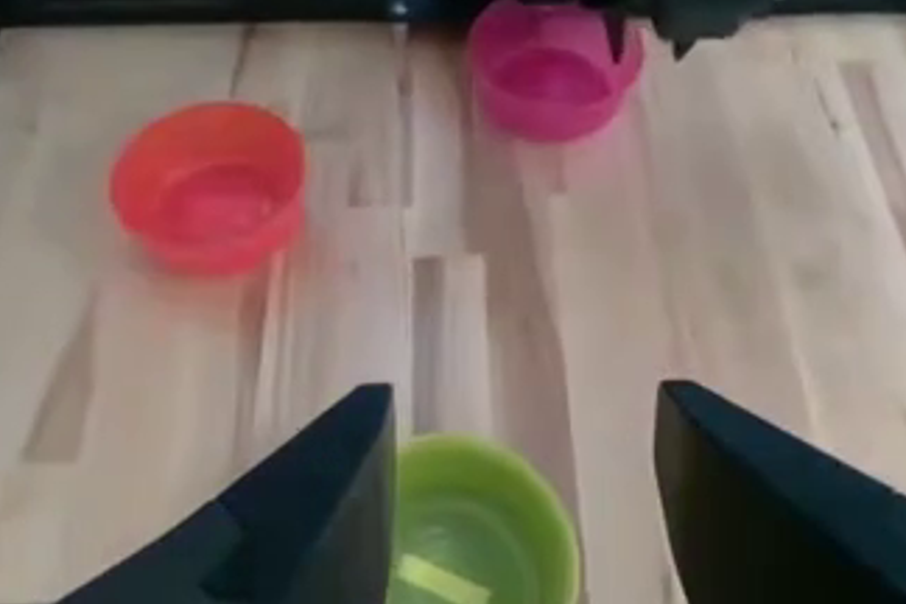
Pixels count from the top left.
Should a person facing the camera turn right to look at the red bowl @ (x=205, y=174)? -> yes
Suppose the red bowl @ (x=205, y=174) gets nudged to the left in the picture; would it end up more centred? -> no
